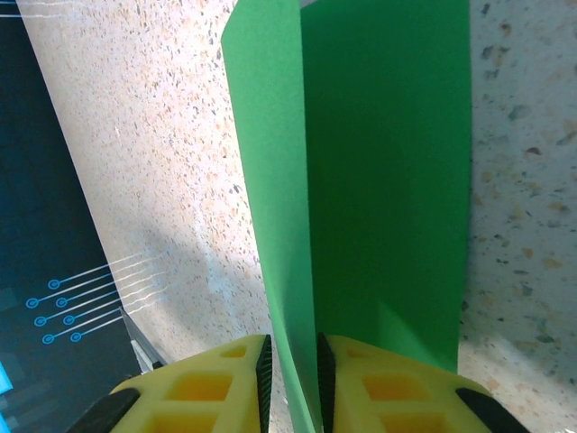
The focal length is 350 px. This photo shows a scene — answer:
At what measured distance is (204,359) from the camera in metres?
0.074

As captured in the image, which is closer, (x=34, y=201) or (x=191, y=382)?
(x=191, y=382)

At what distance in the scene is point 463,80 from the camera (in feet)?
0.243

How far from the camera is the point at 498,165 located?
7.5 centimetres

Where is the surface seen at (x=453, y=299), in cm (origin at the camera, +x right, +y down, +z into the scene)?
(4.2, 2.1, 9.1)

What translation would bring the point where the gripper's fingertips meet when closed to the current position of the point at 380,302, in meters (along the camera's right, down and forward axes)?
(0.026, -0.009, 0.014)

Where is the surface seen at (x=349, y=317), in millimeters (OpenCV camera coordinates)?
(20, 32, 118)

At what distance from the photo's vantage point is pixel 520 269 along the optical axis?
0.078m

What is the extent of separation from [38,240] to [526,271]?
0.706 metres

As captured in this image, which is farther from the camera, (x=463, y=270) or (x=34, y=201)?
(x=34, y=201)

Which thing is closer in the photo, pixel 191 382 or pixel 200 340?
pixel 191 382

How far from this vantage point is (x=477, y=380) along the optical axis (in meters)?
0.096

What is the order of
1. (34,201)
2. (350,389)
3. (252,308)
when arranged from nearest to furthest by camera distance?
(350,389) → (252,308) → (34,201)

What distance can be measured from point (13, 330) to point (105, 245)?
222 mm

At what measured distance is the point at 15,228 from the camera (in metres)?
0.576

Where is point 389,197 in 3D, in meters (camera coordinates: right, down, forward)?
(0.027, -0.006, 0.095)

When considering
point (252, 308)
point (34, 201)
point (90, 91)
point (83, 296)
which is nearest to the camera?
point (252, 308)

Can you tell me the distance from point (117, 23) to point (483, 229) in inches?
9.66

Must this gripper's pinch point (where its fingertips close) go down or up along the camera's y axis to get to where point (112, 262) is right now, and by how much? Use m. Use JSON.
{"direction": "down", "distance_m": 0.034}

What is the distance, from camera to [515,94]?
0.069 metres

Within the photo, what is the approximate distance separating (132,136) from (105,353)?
578 mm

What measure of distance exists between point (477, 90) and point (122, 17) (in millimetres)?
222

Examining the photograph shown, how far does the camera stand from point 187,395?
7.0 cm

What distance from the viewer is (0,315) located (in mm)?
581

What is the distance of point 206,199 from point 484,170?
0.502 ft

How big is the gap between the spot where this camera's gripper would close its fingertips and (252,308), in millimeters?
108

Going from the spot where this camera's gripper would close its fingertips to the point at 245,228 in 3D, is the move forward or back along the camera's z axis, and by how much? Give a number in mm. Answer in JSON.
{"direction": "forward", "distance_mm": 81}
